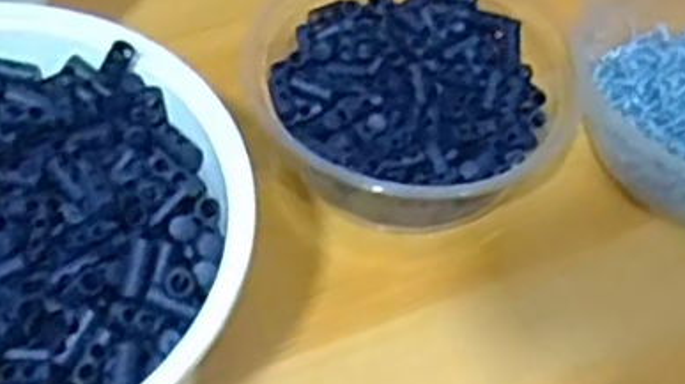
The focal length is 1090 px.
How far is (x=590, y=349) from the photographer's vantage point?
0.427 metres

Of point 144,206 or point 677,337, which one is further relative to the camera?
point 677,337

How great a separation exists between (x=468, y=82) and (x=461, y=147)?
0.113 feet

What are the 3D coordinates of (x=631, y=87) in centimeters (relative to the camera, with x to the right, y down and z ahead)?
(13.3, -4.8, 49.8)

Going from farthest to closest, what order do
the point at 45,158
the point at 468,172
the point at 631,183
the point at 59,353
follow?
the point at 631,183
the point at 468,172
the point at 45,158
the point at 59,353

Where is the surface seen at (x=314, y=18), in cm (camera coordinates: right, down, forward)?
(-1.2, -7.5, 46.8)

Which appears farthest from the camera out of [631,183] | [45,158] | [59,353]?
[631,183]

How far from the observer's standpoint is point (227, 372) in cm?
41.6

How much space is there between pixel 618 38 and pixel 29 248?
311 mm

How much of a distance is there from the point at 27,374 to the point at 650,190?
0.276 metres

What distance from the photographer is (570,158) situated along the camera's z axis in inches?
18.85

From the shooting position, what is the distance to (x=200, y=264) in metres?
0.322

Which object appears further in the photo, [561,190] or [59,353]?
[561,190]

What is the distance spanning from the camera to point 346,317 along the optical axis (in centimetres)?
43.0

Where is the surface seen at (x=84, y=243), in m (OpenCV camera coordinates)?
(-0.080, 0.016, 0.340)

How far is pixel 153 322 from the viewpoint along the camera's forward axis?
318 mm

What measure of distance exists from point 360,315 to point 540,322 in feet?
0.238

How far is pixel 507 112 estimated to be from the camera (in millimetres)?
449

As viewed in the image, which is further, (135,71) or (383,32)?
(383,32)

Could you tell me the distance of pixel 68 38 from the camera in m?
0.368

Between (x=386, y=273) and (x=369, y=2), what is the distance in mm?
119

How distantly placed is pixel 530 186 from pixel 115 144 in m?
0.195

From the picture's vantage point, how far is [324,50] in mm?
456
